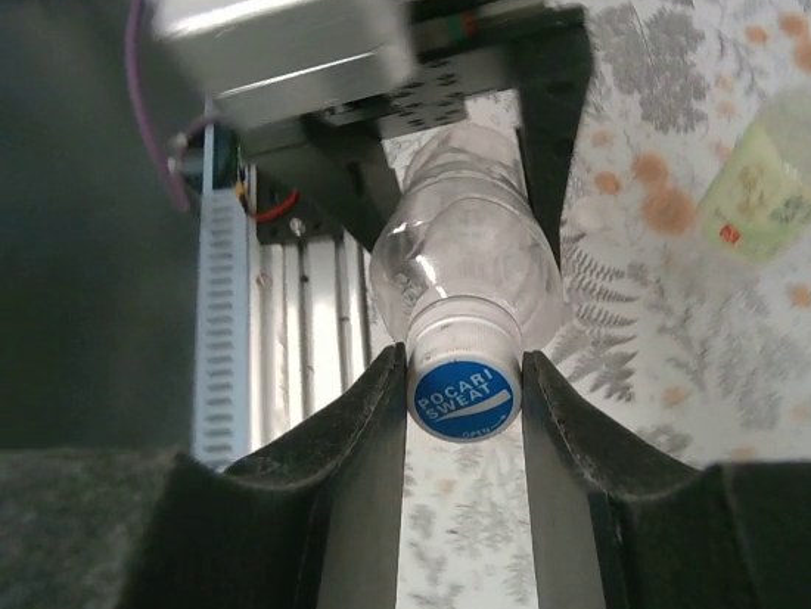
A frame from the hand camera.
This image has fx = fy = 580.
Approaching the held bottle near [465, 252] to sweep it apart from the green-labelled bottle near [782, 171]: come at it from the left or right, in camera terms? right
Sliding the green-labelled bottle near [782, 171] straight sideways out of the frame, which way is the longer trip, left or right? left
